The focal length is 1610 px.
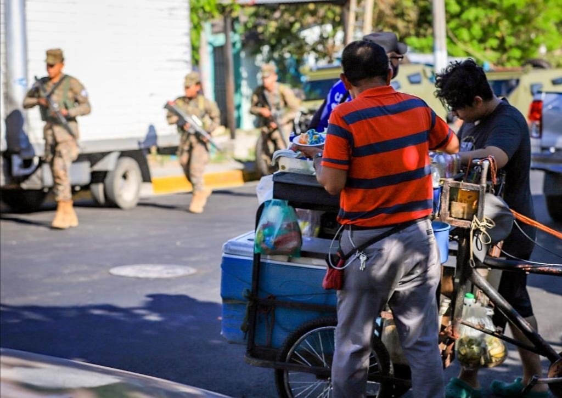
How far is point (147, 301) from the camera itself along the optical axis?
1292 centimetres

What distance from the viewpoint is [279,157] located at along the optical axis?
26.2ft

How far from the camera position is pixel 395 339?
7.93 metres

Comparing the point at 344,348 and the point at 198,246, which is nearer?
the point at 344,348

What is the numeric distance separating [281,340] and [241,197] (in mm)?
15796

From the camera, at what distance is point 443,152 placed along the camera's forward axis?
7509mm

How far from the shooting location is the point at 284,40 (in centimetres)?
4158

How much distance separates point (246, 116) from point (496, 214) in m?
34.5

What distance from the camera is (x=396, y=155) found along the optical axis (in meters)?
6.76

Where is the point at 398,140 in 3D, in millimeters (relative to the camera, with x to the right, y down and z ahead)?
(495, -246, 6766)

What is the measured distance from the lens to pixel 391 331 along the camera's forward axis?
26.1 ft

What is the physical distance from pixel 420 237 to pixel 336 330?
1.87ft

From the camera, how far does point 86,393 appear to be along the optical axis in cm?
447

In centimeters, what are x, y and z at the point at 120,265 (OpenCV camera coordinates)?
(-152, 63, 1527)

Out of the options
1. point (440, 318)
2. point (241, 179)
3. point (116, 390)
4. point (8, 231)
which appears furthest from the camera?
point (241, 179)

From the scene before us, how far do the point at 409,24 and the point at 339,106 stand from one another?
39240 mm

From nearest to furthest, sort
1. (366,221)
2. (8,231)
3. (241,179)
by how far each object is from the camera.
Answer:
(366,221) < (8,231) < (241,179)

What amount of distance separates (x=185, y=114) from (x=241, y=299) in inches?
564

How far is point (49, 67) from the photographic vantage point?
61.7ft

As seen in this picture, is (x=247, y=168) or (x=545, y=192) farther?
(x=247, y=168)

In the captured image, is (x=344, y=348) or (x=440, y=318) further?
(x=440, y=318)

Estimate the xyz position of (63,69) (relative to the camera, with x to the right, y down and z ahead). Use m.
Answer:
(-2.87, -1.71, 21.21)

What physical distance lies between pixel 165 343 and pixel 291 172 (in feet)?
11.2
